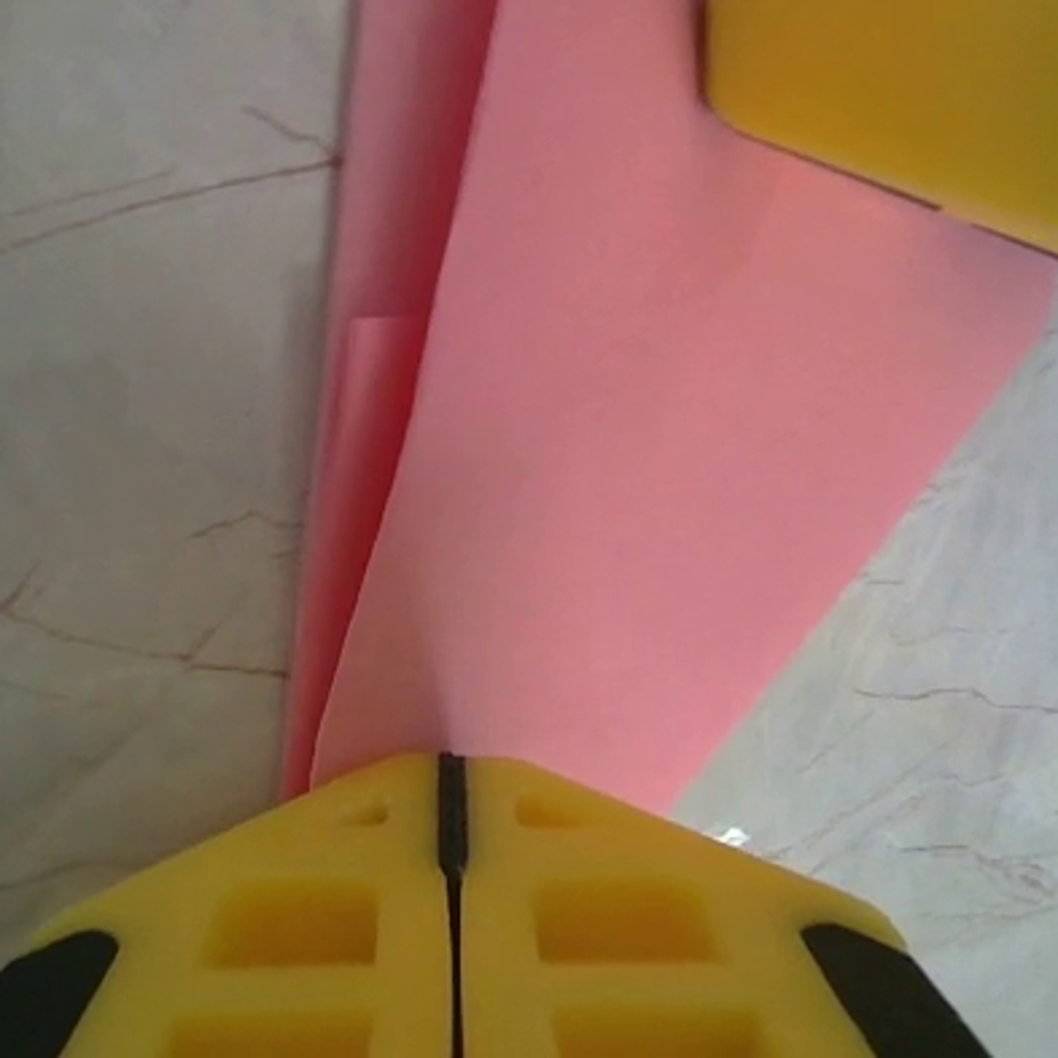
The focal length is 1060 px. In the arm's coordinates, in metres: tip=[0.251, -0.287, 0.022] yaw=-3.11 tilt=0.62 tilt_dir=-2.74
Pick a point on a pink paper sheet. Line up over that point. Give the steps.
Pink paper sheet: at (709, 356)
Spot straight below the gripper: (420, 785)
Offset right in the picture ≈ 0.032 m
Offset up in the picture ≈ 0.037 m
Picture right, in the arm's axes = (cos(yaw), sin(yaw)) = (cos(-3.11), sin(-3.11)) = (-1.000, -0.032)
Picture up, in the arm's axes = (-sin(yaw), cos(yaw)) = (0.032, -1.000)
Move = offset right × picture right + offset up × picture up = 0.032 × (-1.000, -0.032) + 0.037 × (0.032, -1.000) = (-0.031, -0.038) m
Goal = tip + move = (0.251, -0.287) + (-0.031, -0.038) = (0.220, -0.325) m
Length of the move = √((-0.031)² + (-0.038)²) = 0.049 m
Already lined up (within 0.02 m)? 0.049 ≥ 0.02, so no
